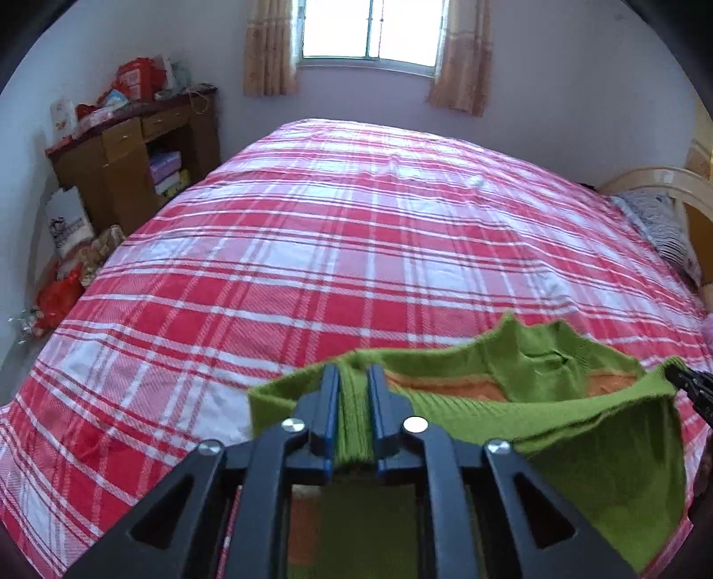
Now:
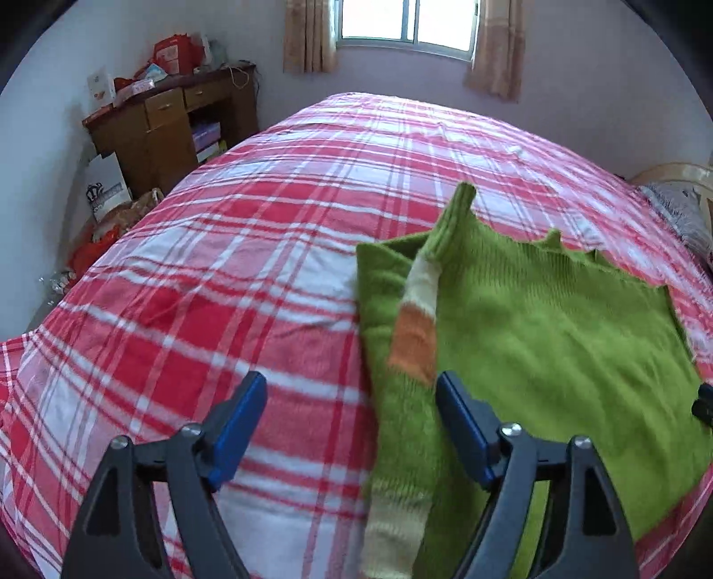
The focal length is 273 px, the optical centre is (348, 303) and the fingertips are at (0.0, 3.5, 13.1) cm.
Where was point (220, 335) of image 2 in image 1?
[136, 482]
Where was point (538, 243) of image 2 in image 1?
[489, 336]
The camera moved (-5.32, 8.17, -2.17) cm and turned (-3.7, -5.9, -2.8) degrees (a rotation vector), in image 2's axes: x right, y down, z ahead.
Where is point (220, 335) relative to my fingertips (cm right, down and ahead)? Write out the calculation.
In image 1: (136, 482)
Lens distortion: too large to triangulate
Depth by eye ≈ 14.7 cm
Right of the camera ≈ -7.5 cm
Down from the camera ≈ 1.9 cm
Offset = (right, down, depth) − fingertips = (-7.5, 1.9, 14.7) − (0.0, 3.5, 13.1) = (-7.5, -1.6, 1.6) cm
Between the fingers? no
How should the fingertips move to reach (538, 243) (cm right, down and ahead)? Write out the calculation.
In image 1: (489, 336)
Lens distortion: too large to triangulate
Depth by eye ≈ 21.5 cm
Right of the camera ≈ 18.6 cm
Down from the camera ≈ -5.9 cm
Offset = (right, down, depth) − fingertips = (18.6, -5.9, 21.5) − (0.0, 3.5, 13.1) = (18.6, -9.4, 8.4) cm
Between the fingers? no
